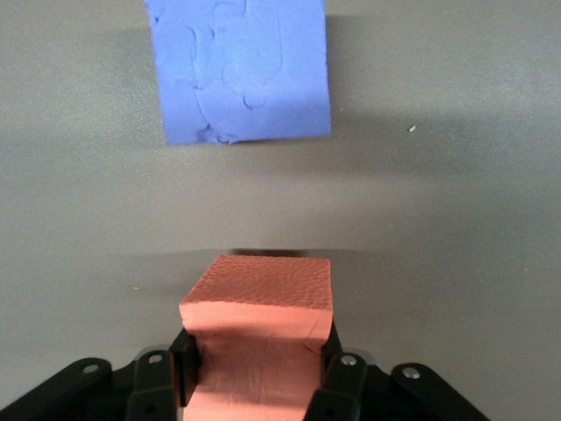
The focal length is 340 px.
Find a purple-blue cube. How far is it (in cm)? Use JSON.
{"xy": [241, 70], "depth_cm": 11.8}
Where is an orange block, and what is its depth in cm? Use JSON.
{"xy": [259, 338], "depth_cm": 13.2}
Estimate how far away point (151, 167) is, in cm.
18.5
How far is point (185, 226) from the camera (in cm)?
19.4
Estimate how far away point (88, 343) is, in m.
0.214
